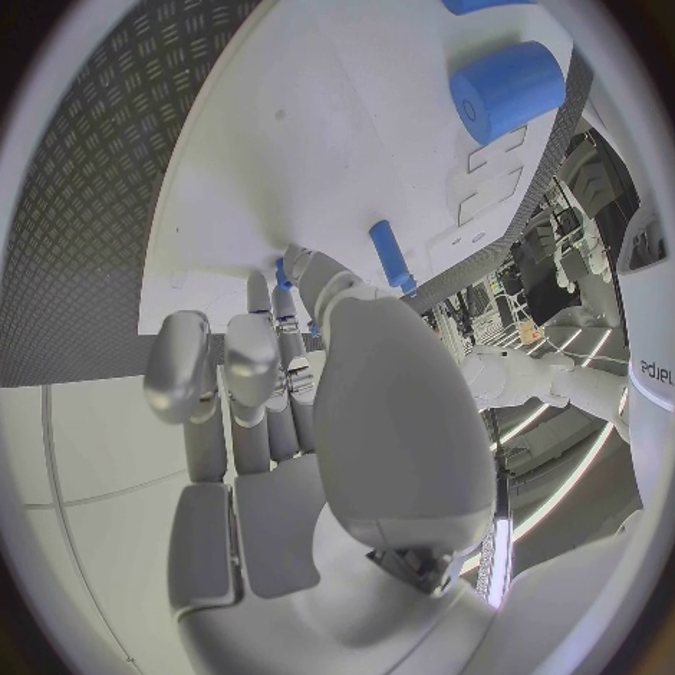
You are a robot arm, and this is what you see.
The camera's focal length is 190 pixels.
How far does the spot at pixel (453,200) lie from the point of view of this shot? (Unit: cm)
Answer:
14
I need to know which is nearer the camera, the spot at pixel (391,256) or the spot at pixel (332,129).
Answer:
spot at pixel (332,129)
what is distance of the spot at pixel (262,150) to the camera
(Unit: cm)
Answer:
6
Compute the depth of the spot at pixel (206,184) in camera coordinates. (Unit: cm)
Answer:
6
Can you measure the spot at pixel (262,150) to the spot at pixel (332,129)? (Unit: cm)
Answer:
3
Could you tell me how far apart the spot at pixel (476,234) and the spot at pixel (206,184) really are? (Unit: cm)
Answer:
29
